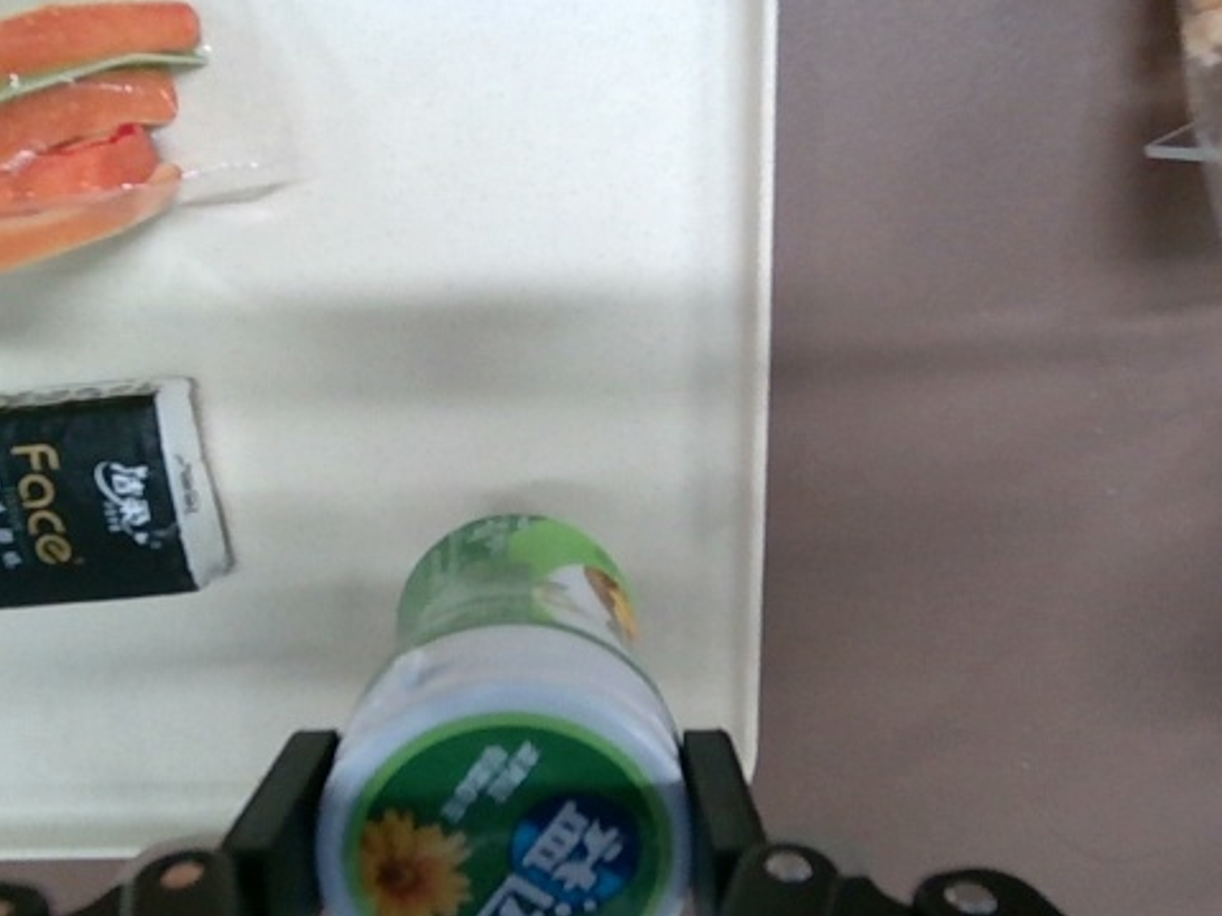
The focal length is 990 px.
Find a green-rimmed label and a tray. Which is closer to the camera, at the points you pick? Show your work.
Green-rimmed label: pixel (508, 843), depth ≈ 13.6 cm
Tray: pixel (493, 307), depth ≈ 25.9 cm
Depths: 13.6 < 25.9
Answer: green-rimmed label
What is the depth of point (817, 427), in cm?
26.9
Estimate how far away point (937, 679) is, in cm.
29.0
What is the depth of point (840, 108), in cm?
24.6
